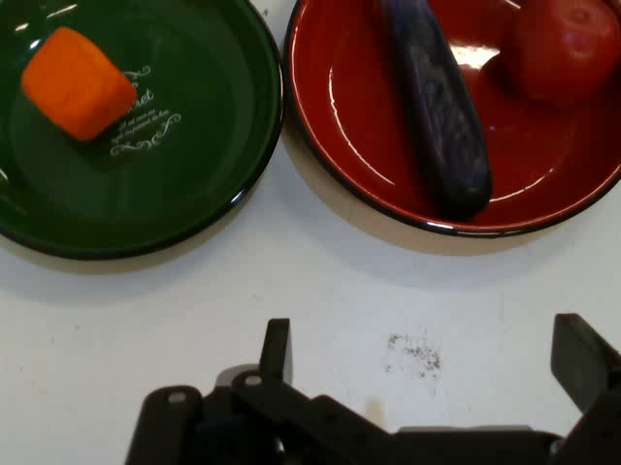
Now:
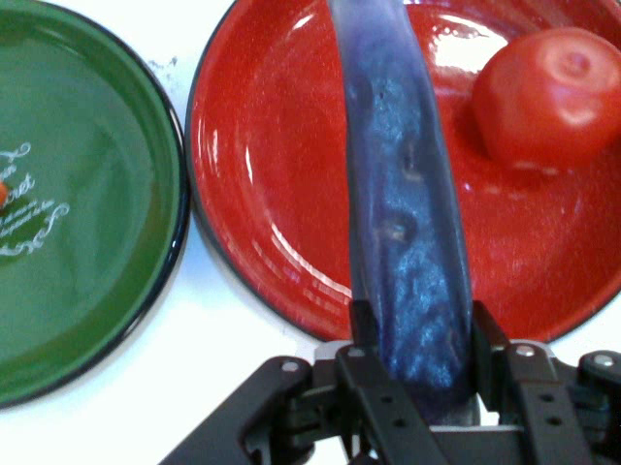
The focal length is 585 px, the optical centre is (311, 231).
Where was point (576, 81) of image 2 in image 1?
[581, 29]
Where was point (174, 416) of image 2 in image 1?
[263, 274]
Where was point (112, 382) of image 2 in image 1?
[213, 248]
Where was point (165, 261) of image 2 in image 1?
[265, 150]
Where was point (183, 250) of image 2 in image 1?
[272, 152]
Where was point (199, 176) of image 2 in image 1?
[293, 89]
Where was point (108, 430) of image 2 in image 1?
[210, 283]
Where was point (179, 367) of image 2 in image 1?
[267, 239]
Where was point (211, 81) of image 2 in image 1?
[303, 21]
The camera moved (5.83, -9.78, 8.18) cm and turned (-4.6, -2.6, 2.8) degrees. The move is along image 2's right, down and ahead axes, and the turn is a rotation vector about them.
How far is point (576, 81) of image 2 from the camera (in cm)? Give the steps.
Same point in image 1: (581, 29)
Lens distortion: small
Without the rotation = (581, 29) rotated by (4.6, 2.6, -2.8) degrees = (612, -45)
Parallax in y = -45 - 81 = -126 px
Pixels from centre = -45 - 231 = -276 px
Depth = (focal length · move down - pixels from centre · move ahead) / parallax = (585 · (-9.78) - (-276) · 8.18) / (-126) = (-5721.3 - (-2257.68)) / (-126) = -3463.62 / (-126) = 27.5 cm
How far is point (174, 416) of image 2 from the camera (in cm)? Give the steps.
Same point in image 1: (263, 274)
Lens distortion: small
Without the rotation = (263, 274) rotated by (4.6, 2.6, -2.8) degrees = (291, 229)
Parallax in y = 229 - 416 = -187 px
Pixels from centre = 229 - 231 = -2 px
Depth = (focal length · move down - pixels from centre · move ahead) / parallax = (585 · (-9.78) - (-2) · 8.18) / (-187) = (-5721.3 - (-16.36)) / (-187) = -5704.94 / (-187) = 30.5 cm
